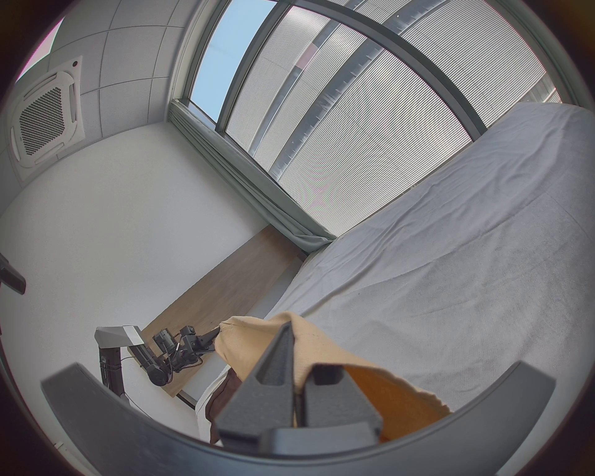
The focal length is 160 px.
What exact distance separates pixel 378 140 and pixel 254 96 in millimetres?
1092

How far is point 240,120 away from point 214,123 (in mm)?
472

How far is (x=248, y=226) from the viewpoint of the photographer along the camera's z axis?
1433 millimetres

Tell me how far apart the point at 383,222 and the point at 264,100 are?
4.305 feet

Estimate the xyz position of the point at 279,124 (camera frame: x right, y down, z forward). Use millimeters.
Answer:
(-145, -906, 1115)

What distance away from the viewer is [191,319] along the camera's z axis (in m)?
0.800

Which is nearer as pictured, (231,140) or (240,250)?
(240,250)

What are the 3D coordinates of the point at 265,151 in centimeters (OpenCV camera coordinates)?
(-28.3, -76.4, 129.4)

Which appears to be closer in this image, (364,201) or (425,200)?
(425,200)

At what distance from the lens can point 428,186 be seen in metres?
0.641

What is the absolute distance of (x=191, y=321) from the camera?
0.797 metres

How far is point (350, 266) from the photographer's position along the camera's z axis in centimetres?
70.1

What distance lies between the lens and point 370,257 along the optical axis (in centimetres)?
61.9

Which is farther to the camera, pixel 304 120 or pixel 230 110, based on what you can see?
pixel 230 110

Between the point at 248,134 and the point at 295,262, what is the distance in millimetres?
1266

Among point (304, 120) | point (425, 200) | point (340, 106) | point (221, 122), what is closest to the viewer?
point (425, 200)

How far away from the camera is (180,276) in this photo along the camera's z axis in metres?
0.916

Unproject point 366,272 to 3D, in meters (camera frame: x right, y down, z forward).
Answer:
(0.251, 0.126, 0.551)

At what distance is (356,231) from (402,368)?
91.2cm

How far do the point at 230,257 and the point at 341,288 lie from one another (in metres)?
0.867

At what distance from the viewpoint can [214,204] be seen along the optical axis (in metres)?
1.339

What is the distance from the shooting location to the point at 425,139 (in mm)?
722

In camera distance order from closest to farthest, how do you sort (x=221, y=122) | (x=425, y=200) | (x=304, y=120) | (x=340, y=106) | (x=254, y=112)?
(x=425, y=200), (x=340, y=106), (x=304, y=120), (x=254, y=112), (x=221, y=122)
